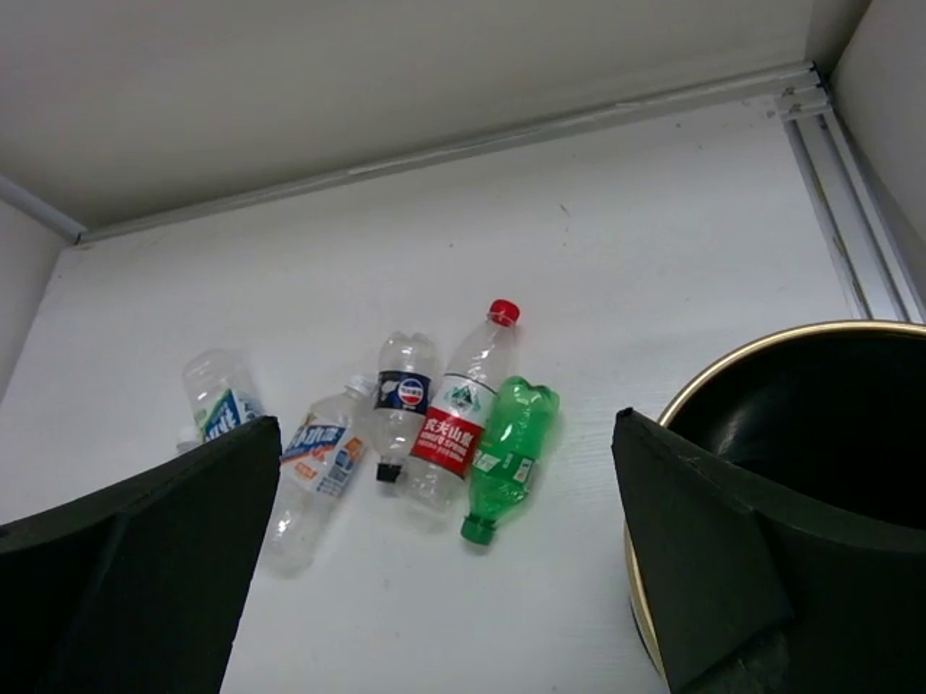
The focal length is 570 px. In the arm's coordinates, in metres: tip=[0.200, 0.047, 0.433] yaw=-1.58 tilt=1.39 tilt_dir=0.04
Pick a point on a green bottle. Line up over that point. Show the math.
Green bottle: pixel (525, 408)
Going straight down, the gripper lands at: (597, 596)
Offset right in the image ≈ -0.041 m
Offset up in the image ≈ 0.159 m
Image right, in the arm's axes = (cos(yaw), sin(yaw)) = (cos(-1.58), sin(-1.58)) = (-0.009, -1.000)
Image up, in the arm's axes = (-sin(yaw), cos(yaw)) = (1.000, -0.009)
Move = offset right * image right + offset up * image up = -0.041 * (-0.009, -1.000) + 0.159 * (1.000, -0.009) = (0.159, 0.040) m
New position = tip + move = (0.200, 0.047) + (0.159, 0.040) = (0.359, 0.087) m
Length of the move = sqrt(0.159^2 + 0.040^2) = 0.164 m
Lined up before the move (within 0.02 m)? 0.164 >= 0.02, so no
